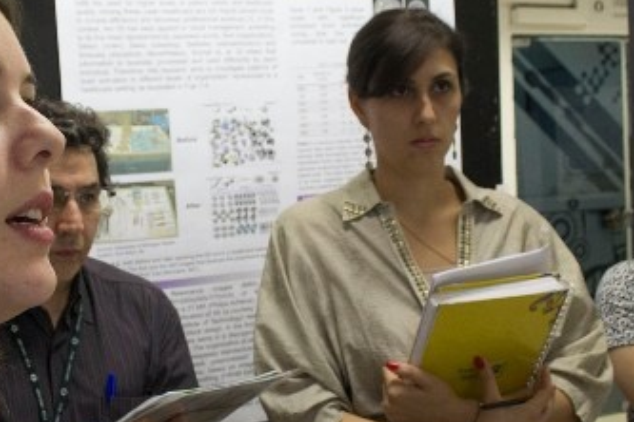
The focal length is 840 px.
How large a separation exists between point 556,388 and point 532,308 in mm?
338

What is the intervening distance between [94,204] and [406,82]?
0.64 meters

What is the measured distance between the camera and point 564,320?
1683 millimetres

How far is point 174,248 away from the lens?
1.92 m

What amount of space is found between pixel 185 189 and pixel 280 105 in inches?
12.9

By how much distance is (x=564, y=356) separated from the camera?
1.67 metres

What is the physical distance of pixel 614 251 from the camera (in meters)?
6.29

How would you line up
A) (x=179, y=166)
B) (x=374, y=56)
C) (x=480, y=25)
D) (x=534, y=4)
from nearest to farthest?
(x=374, y=56)
(x=179, y=166)
(x=480, y=25)
(x=534, y=4)

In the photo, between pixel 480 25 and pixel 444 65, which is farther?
pixel 480 25

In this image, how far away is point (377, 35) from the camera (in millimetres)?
1643

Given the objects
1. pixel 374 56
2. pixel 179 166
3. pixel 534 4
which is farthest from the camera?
pixel 534 4

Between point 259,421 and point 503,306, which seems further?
point 259,421

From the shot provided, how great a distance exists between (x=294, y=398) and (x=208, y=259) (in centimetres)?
58

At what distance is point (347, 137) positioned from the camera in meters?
2.16

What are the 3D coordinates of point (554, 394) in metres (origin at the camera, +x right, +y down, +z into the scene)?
(0.43, 0.33, 1.57)

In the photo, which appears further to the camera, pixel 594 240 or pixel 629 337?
pixel 594 240

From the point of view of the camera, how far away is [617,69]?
635 cm

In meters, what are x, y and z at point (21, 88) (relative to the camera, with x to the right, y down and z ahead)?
(-0.28, -0.12, 0.77)

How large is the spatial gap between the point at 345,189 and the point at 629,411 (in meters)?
0.91

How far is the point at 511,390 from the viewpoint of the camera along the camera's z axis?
5.03 ft

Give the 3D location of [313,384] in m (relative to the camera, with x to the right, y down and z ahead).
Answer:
(-0.01, 0.31, 1.50)

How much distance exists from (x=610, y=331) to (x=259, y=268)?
80 centimetres

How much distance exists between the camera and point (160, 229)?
1.91m
